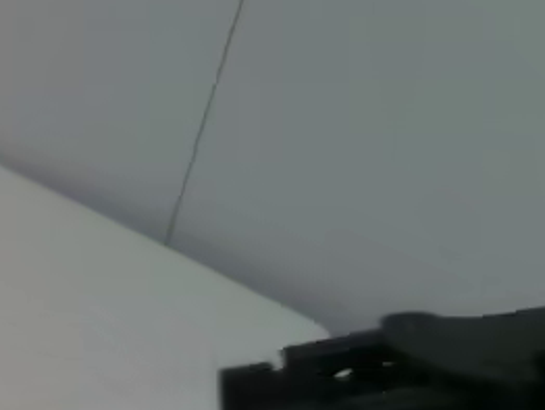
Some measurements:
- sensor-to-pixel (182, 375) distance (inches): 29.1
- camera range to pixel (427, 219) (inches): 36.1
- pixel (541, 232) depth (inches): 34.6
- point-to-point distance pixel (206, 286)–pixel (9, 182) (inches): 8.0
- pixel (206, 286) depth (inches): 36.8
